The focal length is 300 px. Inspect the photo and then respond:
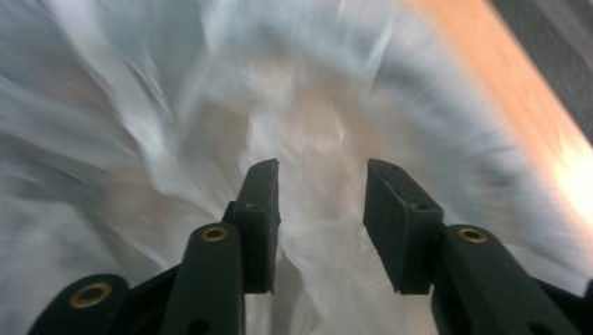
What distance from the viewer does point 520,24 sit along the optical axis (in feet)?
4.418

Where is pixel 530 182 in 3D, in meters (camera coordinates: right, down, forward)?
(0.301, 0.018, 0.385)

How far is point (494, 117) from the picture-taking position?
0.412 meters

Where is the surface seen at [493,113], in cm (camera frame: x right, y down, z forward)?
(27.2, -7.5, 41.4)

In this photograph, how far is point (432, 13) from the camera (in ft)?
1.525

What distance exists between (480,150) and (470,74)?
0.388 feet

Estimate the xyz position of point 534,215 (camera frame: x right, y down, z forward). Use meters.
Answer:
(0.295, 0.058, 0.370)

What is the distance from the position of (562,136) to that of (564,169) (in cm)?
5.1

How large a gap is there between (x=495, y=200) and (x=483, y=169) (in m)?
0.041

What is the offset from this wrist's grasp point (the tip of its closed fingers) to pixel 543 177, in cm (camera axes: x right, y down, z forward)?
(31.1, 0.4, 27.6)

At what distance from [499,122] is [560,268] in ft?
0.631

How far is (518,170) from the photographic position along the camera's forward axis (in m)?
0.389

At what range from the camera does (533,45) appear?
4.306ft

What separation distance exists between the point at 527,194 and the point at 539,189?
0.019 meters

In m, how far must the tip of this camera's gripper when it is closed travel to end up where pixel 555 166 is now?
0.438

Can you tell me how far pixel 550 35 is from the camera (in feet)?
4.393

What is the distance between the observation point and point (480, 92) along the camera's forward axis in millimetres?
424

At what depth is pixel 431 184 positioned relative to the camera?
0.369 meters

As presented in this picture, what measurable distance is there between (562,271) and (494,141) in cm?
17.0

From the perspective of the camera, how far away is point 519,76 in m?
0.441
